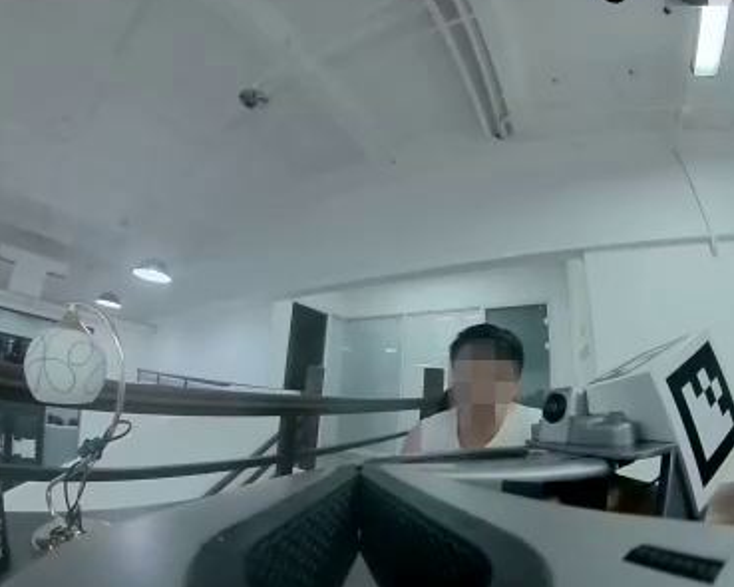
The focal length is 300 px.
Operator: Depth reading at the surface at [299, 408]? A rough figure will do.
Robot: The surface at [299, 408] sits about 1.1 m away.
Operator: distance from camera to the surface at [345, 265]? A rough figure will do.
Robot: It's roughly 3.1 m from the lens.
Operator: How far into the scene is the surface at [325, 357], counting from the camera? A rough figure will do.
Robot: 4.9 m or so.
